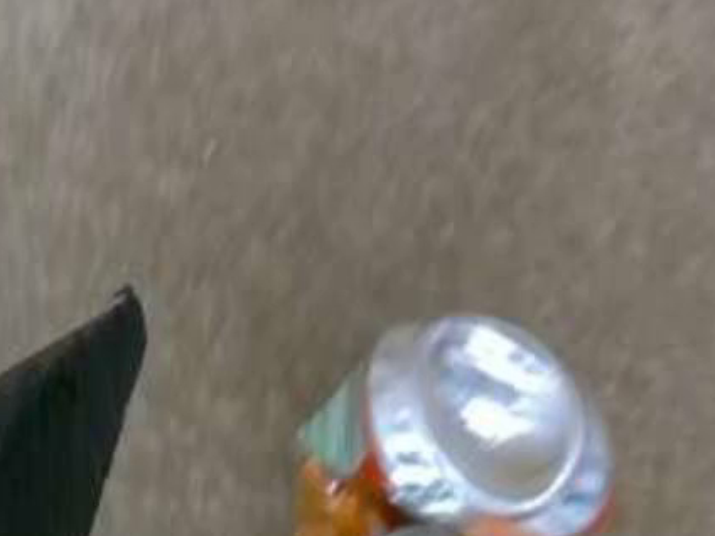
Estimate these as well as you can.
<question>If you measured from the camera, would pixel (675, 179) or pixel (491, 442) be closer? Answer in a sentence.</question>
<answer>Pixel (491, 442) is closer to the camera.</answer>
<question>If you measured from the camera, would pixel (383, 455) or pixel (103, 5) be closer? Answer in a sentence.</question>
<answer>Pixel (383, 455) is closer to the camera.</answer>
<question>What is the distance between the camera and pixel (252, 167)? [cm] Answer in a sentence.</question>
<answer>The camera is 26.5 cm from pixel (252, 167).</answer>
